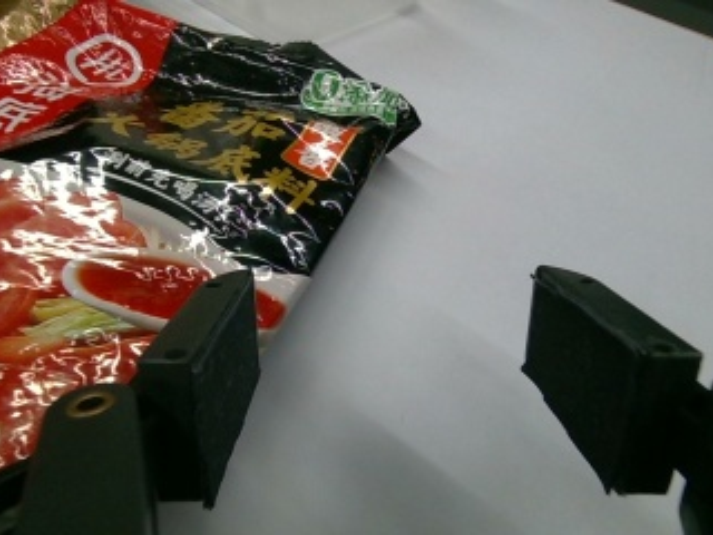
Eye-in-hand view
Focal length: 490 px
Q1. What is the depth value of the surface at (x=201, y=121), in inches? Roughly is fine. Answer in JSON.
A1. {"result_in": 6}

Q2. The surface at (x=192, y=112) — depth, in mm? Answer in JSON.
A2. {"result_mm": 170}

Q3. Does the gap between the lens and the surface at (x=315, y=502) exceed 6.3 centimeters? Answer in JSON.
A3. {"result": true}

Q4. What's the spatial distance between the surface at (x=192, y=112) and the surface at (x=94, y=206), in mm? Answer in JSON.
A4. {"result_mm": 62}

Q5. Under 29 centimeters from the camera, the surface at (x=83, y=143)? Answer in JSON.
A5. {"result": true}

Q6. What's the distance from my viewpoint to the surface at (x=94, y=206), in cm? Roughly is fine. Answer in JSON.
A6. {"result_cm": 12}

